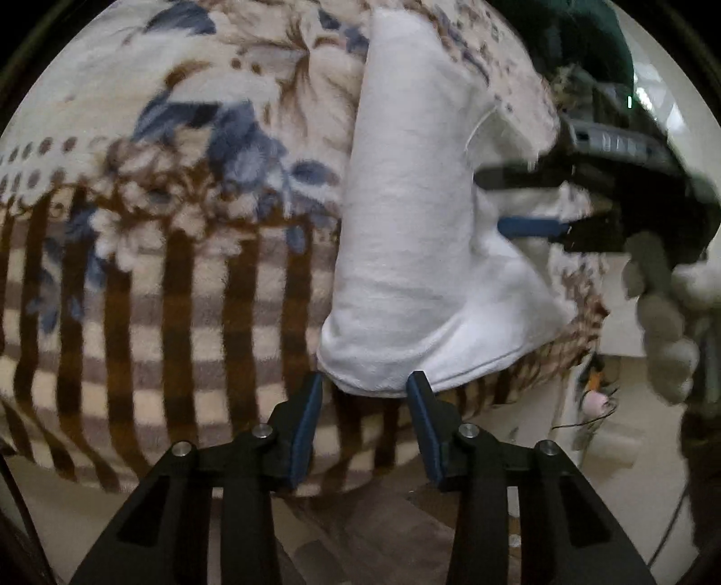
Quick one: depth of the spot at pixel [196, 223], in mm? 116 mm
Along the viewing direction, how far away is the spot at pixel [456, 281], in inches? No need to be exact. 6 in
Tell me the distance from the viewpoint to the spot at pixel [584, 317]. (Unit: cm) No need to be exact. 42 cm
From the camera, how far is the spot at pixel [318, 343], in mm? 150 mm
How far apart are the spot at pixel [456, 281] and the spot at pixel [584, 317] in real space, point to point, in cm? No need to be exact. 47 cm
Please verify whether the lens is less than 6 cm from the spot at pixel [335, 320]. no
